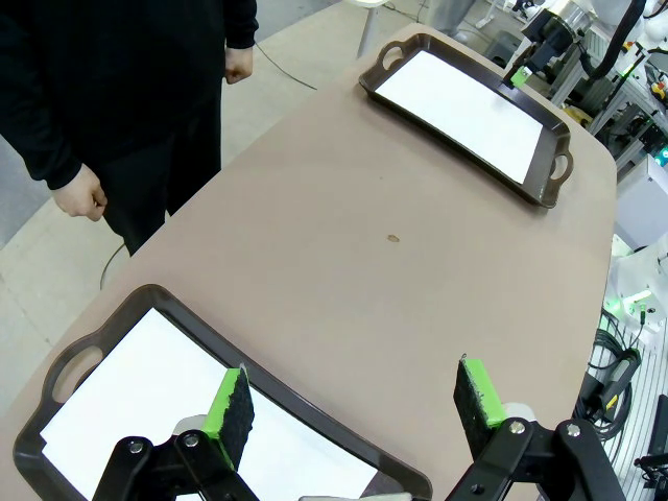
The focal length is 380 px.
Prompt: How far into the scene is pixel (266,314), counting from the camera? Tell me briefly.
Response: Estimated at 16.3 in.

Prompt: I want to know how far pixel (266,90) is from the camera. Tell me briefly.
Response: The camera is 72.2 in from pixel (266,90).

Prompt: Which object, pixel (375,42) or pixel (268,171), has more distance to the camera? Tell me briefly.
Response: Pixel (375,42), it's more distant.

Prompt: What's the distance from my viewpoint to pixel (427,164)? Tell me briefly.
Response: Approximately 22.0 in.

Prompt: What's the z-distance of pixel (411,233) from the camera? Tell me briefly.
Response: Roughly 19.6 in.

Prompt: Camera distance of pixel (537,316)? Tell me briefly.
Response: 19.3 in, roughly.

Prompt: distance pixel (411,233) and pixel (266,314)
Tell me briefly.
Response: Roughly 8.7 in.

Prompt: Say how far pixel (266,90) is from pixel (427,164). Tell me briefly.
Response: Looks like 62.6 in.

